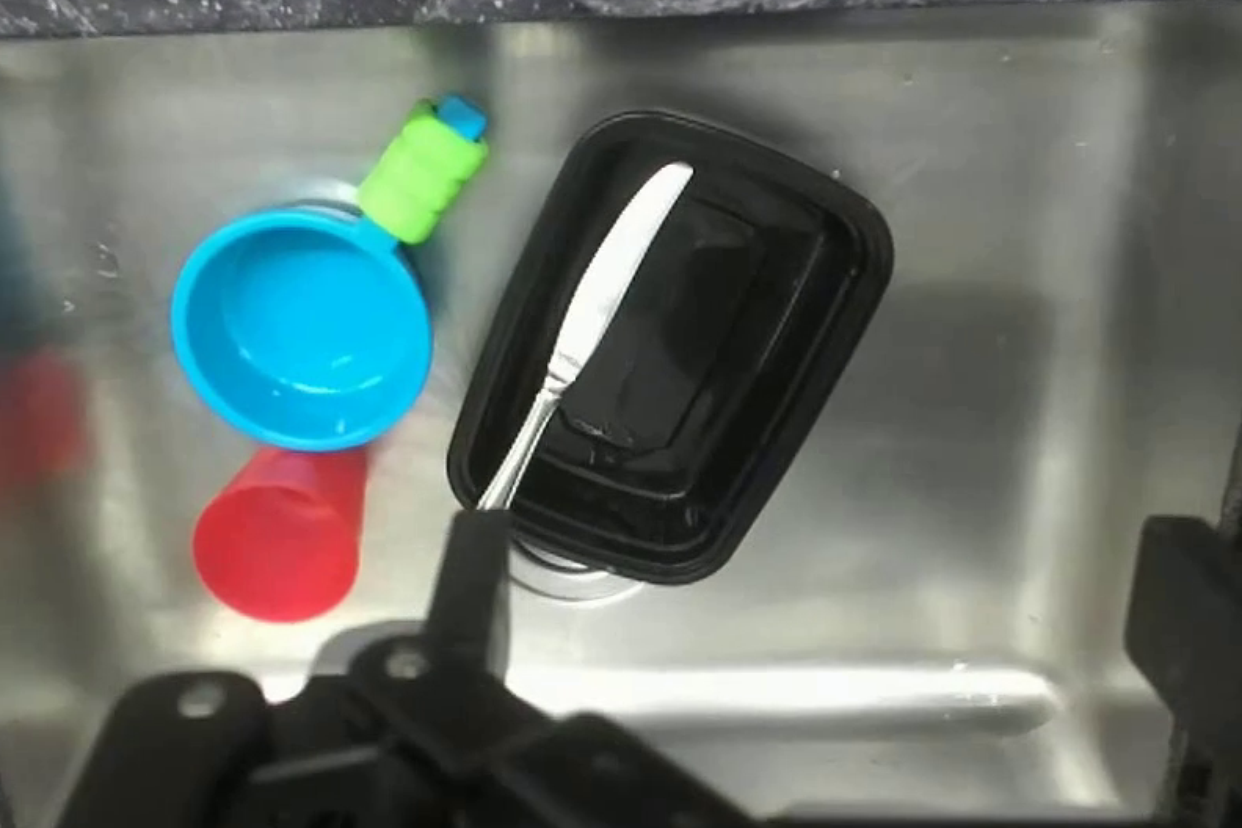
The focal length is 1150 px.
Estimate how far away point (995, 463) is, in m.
0.595
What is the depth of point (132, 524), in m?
0.619
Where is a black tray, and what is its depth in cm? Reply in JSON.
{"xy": [697, 363], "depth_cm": 57.8}
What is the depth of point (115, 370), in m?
0.576
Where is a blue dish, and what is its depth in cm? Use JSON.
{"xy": [301, 325], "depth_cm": 56.0}
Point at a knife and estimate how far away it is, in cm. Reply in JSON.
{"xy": [602, 298], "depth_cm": 55.1}
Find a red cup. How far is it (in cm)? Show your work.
Location: (279, 535)
Edge pixels: (280, 450), (280, 621)
Span in the image = 621 - 450 = 171 px
Physical span ≈ 8.3 cm
Depth = focal length · physical span / span in the image = 1150 · 8.3 / 171 = 55.8 cm
